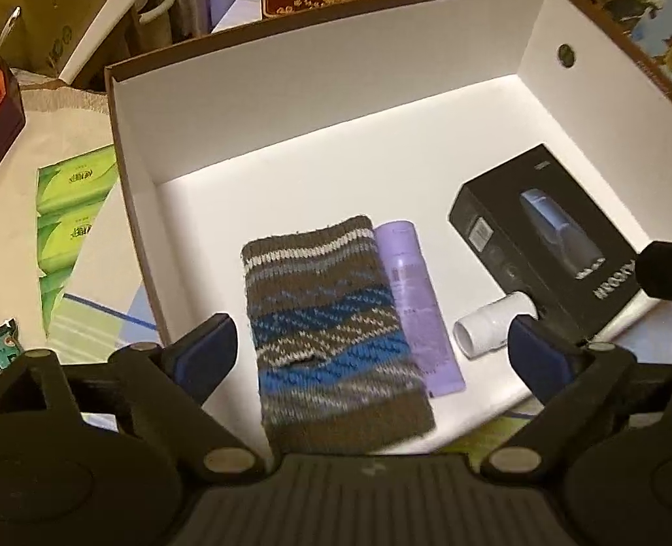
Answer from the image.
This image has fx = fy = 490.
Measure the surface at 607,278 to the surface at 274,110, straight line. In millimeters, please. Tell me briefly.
Just about 251 mm.
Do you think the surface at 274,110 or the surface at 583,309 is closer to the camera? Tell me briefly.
Should be the surface at 583,309.
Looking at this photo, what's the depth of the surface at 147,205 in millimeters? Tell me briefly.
It's roughly 263 mm from the lens.
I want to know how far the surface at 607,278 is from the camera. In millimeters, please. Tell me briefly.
Maybe 271 mm.
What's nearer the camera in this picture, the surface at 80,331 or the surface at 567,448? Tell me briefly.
The surface at 567,448, I think.
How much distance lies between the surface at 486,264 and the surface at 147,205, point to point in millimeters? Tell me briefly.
Approximately 217 mm.
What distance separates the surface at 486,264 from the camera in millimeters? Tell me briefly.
Somewhere near 316 mm.
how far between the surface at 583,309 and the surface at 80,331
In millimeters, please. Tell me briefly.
roughly 320 mm
